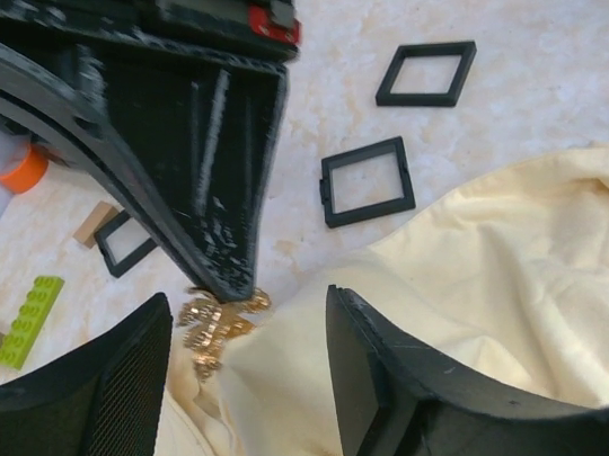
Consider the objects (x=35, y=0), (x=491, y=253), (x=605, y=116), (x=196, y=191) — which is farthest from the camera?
(x=605, y=116)

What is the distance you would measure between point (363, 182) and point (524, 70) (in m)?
0.16

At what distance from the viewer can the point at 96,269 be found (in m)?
0.47

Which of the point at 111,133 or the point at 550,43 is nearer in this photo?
the point at 111,133

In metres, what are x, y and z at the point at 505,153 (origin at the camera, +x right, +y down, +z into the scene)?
(0.146, -0.054, 0.373)

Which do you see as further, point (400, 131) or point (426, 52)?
point (426, 52)

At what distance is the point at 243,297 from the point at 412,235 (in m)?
0.22

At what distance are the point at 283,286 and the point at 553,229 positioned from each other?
7.33 inches

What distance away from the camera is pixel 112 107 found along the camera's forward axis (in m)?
0.13

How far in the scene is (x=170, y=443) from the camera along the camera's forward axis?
33.2 cm

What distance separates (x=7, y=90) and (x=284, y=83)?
0.265ft

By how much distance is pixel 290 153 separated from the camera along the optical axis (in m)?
0.46

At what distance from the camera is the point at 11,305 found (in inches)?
19.25

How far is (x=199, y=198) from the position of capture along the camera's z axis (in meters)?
0.15

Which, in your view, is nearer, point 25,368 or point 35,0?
point 35,0

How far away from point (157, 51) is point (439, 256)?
0.862ft

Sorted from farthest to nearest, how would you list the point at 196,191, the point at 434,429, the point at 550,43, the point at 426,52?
the point at 426,52 > the point at 550,43 > the point at 196,191 > the point at 434,429

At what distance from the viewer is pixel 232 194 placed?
16.3cm

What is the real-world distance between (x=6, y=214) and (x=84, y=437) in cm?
63.3

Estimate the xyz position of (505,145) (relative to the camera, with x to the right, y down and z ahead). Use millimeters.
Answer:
(148, -61, 378)

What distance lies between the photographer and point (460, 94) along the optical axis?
42.3cm

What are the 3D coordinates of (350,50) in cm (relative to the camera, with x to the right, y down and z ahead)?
(4.6, -18.3, 51.2)

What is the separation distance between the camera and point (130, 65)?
0.434ft
